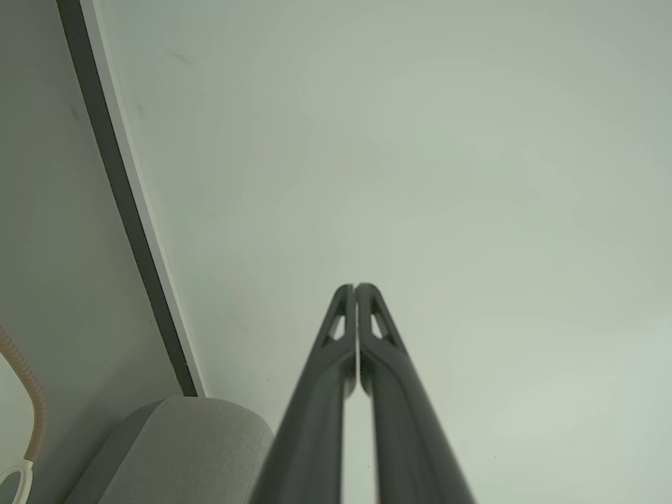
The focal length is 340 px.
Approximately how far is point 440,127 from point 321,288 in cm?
40.9

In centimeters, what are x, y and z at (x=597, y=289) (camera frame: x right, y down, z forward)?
(58.7, 8.4, 72.7)

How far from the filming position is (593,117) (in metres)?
0.58

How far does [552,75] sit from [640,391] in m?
0.87

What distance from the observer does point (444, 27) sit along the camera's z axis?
1.776 feet

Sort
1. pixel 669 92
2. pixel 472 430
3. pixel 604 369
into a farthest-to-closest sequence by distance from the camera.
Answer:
pixel 472 430, pixel 604 369, pixel 669 92

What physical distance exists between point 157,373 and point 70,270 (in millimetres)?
366

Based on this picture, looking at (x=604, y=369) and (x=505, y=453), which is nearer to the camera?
(x=604, y=369)

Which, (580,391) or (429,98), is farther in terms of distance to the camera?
(580,391)

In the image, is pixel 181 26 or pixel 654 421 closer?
pixel 181 26

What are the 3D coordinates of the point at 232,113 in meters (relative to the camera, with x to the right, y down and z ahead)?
(-0.183, -0.247, 0.620)

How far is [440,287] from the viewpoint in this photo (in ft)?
2.47

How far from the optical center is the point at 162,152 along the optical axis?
0.66 metres

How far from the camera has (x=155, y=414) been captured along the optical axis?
0.67 m

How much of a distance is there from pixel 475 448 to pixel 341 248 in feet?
2.58

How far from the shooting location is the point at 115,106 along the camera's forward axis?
61.6 cm

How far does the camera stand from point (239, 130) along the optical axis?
63.4cm

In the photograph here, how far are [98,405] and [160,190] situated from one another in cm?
43.7

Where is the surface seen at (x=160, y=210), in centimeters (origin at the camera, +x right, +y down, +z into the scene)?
(-35.9, -8.5, 71.5)

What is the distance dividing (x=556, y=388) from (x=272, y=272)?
2.631 feet

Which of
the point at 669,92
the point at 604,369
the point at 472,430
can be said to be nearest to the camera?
the point at 669,92

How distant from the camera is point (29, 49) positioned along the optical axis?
1.691 ft

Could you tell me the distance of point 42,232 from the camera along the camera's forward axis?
543 millimetres
